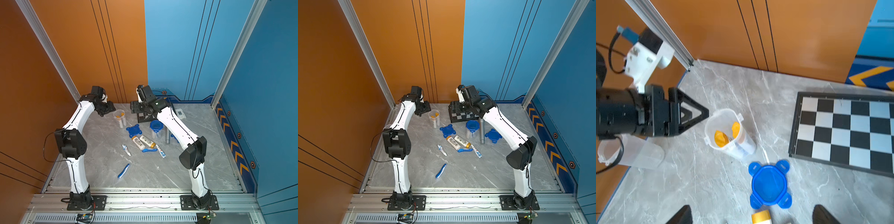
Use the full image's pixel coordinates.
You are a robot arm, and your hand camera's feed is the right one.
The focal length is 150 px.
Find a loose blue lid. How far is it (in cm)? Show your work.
Pixel: (769, 184)
Endpoints: (751, 186), (787, 184)
Span in pixels = √((787 − 751)² + (186 − 184)²) = 36 px
True span ≈ 8.6 cm
Distance from the camera = focal length × true span / span in pixels = 150 × 8.6 / 36 = 35.8 cm
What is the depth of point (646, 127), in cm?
20.4
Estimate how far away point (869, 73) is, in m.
0.37
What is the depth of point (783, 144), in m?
0.40
